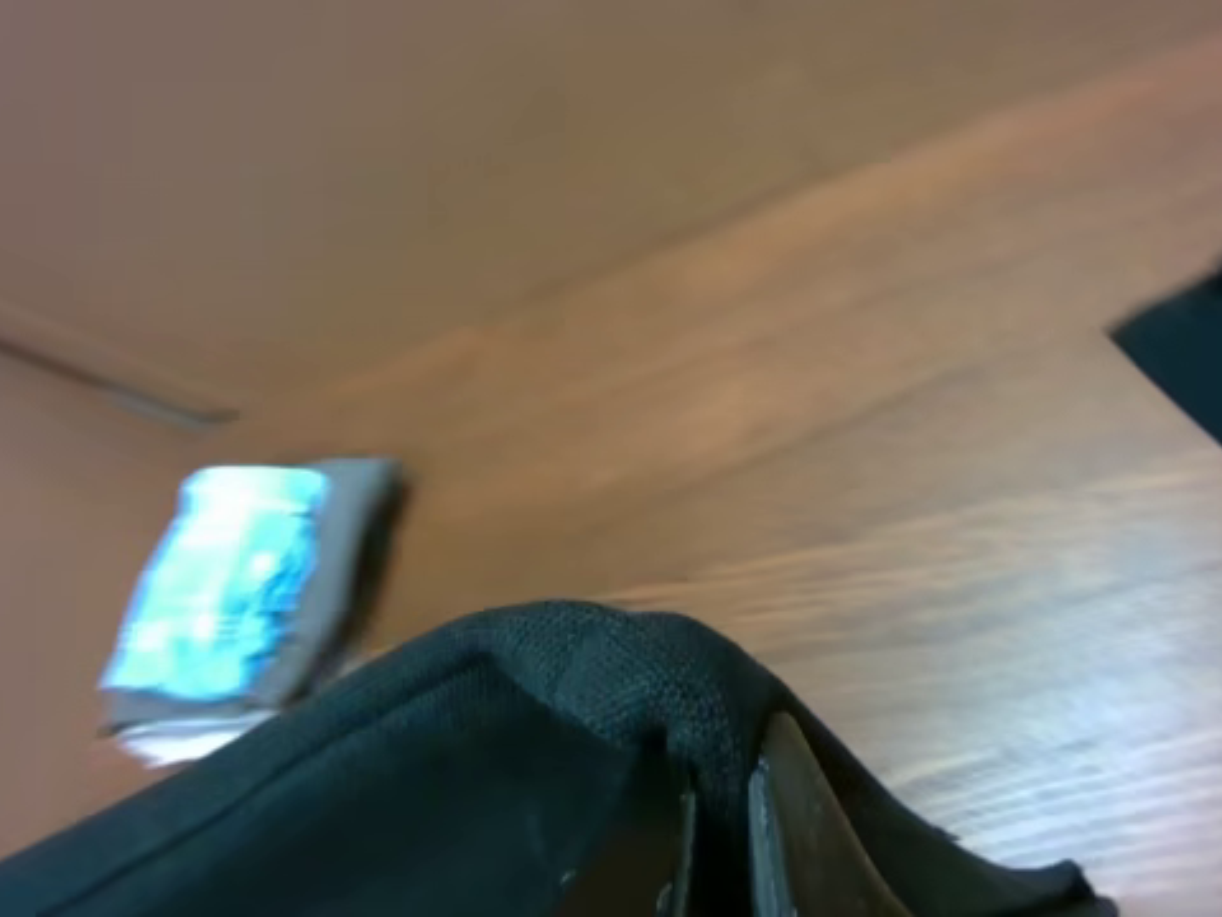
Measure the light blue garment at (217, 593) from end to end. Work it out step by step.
True size: about 23.2 cm
Edges: (173, 697), (271, 468)
Apparent size = sqrt((271 - 173)^2 + (697 - 468)^2) = 249 px
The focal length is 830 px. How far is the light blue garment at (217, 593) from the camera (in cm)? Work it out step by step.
Distance = focal length * true size / apparent size = 830 * 23.2 / 249 = 77.3 cm
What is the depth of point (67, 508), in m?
0.955
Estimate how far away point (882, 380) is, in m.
0.661
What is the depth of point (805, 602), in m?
0.608
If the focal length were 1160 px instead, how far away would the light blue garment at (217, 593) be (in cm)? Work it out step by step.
Distance = focal length * true size / apparent size = 1160 * 23.2 / 249 = 108.1 cm
